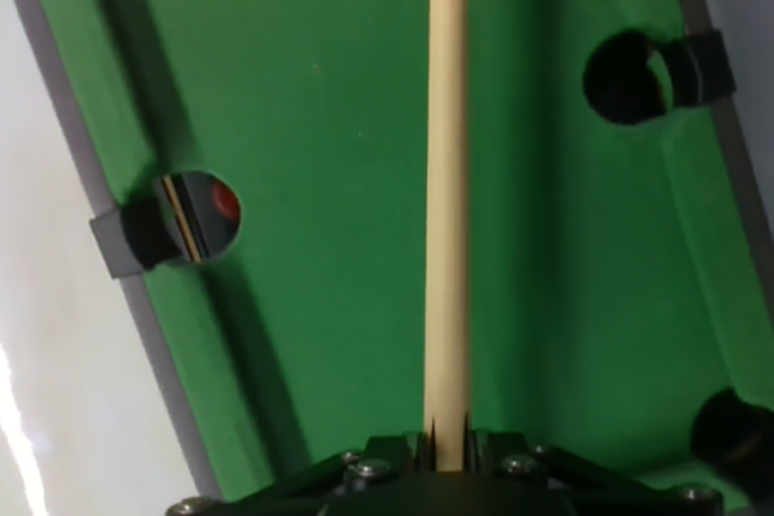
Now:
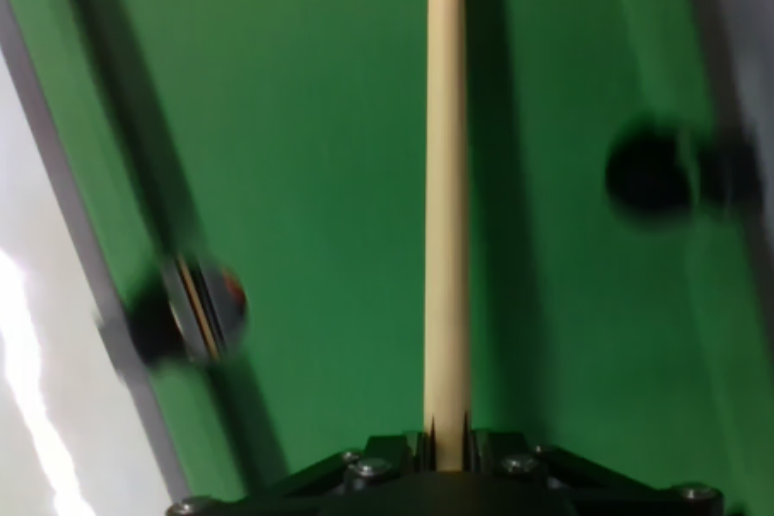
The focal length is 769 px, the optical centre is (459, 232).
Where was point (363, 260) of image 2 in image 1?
[354, 166]
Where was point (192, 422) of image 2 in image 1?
[188, 327]
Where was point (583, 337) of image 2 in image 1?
[568, 235]
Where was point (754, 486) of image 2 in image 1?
[735, 371]
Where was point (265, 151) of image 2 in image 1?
[257, 59]
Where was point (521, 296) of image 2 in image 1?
[508, 197]
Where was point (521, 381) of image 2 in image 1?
[510, 281]
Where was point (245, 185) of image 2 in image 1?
[237, 94]
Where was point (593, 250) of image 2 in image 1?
[575, 149]
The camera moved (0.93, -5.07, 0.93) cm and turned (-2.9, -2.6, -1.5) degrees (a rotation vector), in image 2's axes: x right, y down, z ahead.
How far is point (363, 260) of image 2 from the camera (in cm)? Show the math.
Same point in image 1: (354, 166)
Lens distortion: small
Corrected for the turn = (354, 166) rotated by (2.9, 2.6, 1.5) degrees = (391, 125)
Parallax in y = 125 − 260 = -135 px
Pixels from centre = 125 − 232 = -107 px
Depth = (focal length × move down − pixels from centre × move ahead) / parallax = (769 × (-5.07) − (-107) × 0.93) / (-135) = (-3898.83 − (-99.51)) / (-135) = -3799.32 / (-135) = 28.1 cm
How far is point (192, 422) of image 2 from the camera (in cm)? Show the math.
Same point in image 1: (188, 327)
Lens distortion: small
Corrected for the turn = (188, 327) rotated by (2.9, 2.6, 1.5) degrees = (226, 280)
Parallax in y = 280 − 422 = -142 px
Pixels from centre = 280 − 232 = 48 px
Depth = (focal length × move down − pixels from centre × move ahead) / parallax = (769 × (-5.07) − 48 × 0.93) / (-142) = (-3898.83 − 44.64) / (-142) = -3943.47 / (-142) = 27.8 cm
